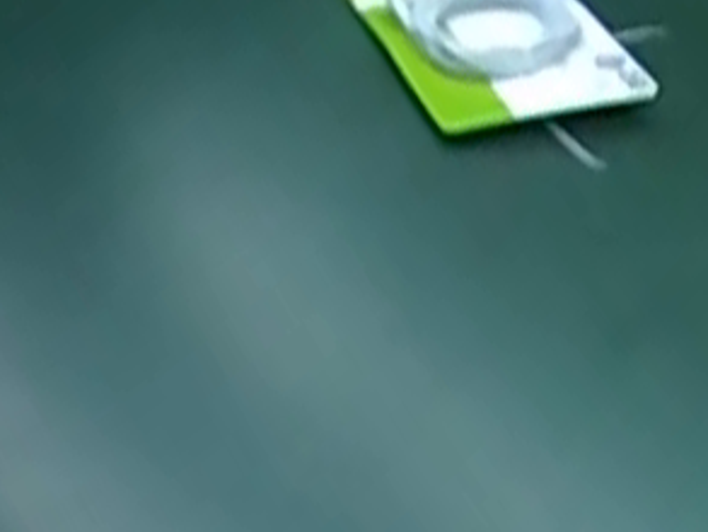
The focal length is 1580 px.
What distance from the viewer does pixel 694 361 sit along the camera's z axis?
60.7 centimetres

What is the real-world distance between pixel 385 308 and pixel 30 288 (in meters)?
0.137

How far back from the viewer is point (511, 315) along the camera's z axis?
0.618 m

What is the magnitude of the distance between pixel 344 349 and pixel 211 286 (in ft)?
0.213

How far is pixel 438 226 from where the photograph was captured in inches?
25.18

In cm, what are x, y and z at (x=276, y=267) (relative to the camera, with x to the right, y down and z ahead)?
(-3.1, 0.1, 63.4)

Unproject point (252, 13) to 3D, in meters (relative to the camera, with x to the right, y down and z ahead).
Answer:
(-0.059, -0.148, 0.949)

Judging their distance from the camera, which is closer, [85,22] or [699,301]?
[699,301]

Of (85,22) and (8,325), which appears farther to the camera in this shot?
(85,22)

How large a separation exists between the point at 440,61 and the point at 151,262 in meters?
0.150

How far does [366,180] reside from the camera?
2.118ft

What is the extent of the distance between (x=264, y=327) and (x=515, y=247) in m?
0.108

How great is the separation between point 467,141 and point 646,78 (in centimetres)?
8.6

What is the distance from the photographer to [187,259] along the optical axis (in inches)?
25.49

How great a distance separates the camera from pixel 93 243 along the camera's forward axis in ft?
2.182

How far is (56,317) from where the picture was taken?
0.614 metres

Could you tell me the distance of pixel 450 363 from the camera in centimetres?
60.4

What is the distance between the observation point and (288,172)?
0.656 m

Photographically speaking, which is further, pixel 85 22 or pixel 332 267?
pixel 85 22

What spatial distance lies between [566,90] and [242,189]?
142mm

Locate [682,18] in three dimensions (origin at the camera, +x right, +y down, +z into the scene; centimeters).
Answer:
(15.4, -11.6, 73.6)
